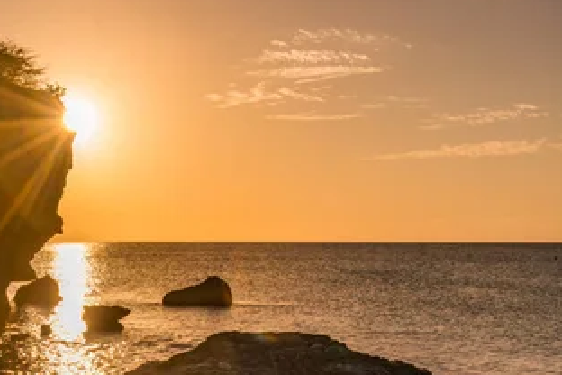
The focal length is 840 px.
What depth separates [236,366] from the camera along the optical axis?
1269cm

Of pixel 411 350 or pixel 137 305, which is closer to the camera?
pixel 411 350

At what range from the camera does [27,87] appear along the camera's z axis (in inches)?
1221

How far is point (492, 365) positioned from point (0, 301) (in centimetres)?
1826

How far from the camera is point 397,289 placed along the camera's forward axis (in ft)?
252

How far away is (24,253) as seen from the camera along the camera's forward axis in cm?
3160

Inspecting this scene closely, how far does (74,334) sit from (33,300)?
25.2m

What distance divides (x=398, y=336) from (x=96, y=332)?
46.8 feet

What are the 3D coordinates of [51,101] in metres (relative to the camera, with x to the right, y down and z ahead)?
(-8.72, -3.25, 31.63)

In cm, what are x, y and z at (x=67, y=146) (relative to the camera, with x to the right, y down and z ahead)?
(-849, -161, 3308)

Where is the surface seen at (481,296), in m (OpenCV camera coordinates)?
(16.17, 8.87, 69.23)

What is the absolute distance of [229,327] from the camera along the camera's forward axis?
44504 millimetres

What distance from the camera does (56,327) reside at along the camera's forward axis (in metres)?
41.5

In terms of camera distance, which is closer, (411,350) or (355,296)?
(411,350)

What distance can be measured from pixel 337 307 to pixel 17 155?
33077 mm

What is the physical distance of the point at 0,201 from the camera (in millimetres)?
28163

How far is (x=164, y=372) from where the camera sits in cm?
1274

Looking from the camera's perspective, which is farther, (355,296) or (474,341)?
(355,296)

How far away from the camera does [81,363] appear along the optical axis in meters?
27.2

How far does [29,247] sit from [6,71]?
6782 millimetres

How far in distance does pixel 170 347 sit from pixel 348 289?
45.8 m
